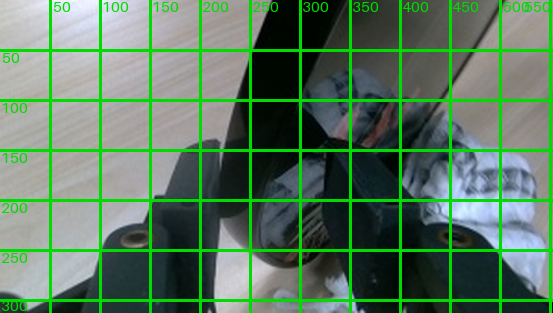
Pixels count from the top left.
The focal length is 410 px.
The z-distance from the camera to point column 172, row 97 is 24.4 cm.
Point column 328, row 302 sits 20.4 cm from the camera.
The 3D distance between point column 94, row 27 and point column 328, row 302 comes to 22.3 cm.
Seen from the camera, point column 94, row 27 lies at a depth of 25.8 cm.
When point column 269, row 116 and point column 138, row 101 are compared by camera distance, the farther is point column 138, row 101.
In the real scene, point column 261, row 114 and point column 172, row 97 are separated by 17.0 cm, point to point.
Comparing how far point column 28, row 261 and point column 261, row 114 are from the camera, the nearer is point column 261, row 114.
